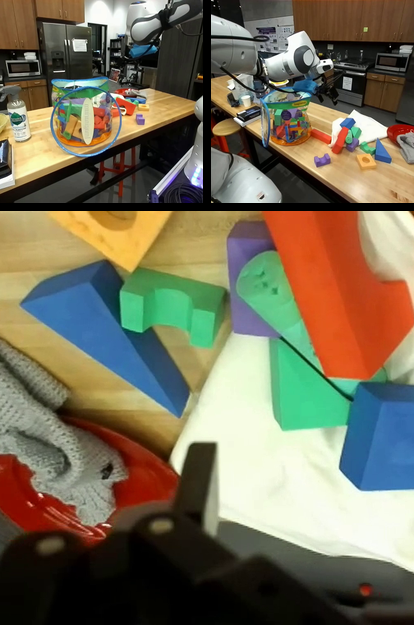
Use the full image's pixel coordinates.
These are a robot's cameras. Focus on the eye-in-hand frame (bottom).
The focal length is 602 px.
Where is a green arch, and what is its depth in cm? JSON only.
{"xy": [170, 298], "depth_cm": 48.5}
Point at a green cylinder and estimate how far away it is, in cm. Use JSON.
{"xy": [266, 282], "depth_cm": 38.6}
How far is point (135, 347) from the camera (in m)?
0.507
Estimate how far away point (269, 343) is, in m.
0.492
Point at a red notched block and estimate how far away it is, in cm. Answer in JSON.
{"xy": [318, 237], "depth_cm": 34.8}
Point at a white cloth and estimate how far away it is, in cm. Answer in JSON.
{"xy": [274, 476], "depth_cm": 56.7}
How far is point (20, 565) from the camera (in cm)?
9.9
